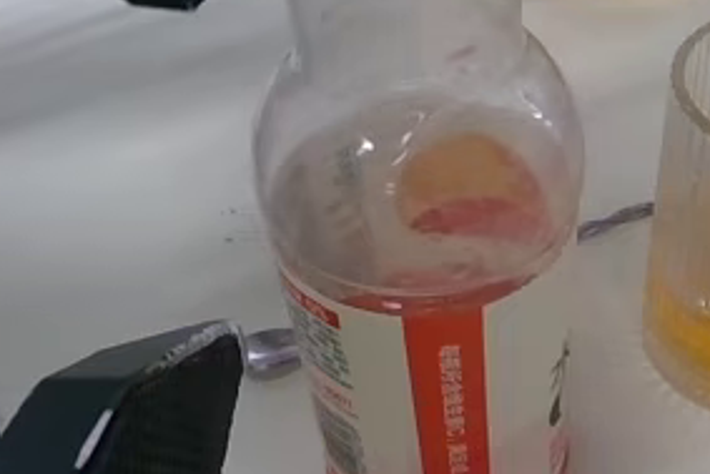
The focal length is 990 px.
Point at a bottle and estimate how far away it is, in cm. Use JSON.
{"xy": [417, 136], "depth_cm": 15.8}
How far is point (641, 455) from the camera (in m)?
0.27
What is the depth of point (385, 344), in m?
0.18
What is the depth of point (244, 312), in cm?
30.6
